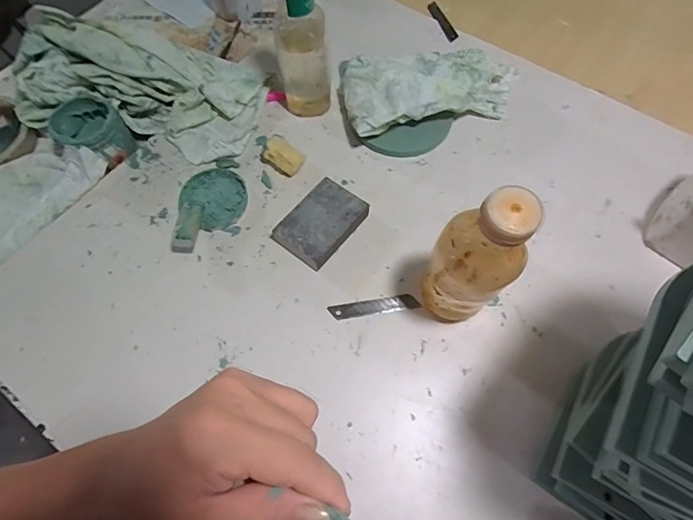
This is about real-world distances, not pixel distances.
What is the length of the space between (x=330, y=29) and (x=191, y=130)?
280 mm

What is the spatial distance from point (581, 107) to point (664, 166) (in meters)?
0.13

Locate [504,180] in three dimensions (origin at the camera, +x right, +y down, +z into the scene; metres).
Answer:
(0.205, -0.103, 0.546)

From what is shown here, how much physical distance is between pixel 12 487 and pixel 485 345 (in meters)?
0.40

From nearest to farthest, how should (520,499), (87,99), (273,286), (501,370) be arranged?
1. (520,499)
2. (501,370)
3. (273,286)
4. (87,99)

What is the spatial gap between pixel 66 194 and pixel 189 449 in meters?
0.48

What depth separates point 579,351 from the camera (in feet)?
1.47

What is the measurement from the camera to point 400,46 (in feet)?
2.14

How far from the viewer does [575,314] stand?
470 millimetres

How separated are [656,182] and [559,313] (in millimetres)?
230

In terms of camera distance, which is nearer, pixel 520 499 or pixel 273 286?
pixel 520 499

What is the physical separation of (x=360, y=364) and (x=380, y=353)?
0.03 meters

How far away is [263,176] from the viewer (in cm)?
54.8

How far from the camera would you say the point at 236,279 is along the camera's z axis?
497 mm

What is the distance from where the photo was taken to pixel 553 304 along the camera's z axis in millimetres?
479

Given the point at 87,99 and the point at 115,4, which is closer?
the point at 87,99

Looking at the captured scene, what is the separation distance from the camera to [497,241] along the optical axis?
0.30 m

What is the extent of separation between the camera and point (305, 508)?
0.629 feet

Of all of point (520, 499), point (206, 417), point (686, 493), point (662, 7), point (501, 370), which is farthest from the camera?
point (662, 7)

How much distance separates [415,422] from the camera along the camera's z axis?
16.86 inches

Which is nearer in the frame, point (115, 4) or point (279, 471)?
point (279, 471)

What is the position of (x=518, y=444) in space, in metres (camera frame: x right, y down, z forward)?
(0.170, 0.181, 0.415)

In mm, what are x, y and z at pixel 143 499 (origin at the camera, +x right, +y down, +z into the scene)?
(-86, 102, 179)
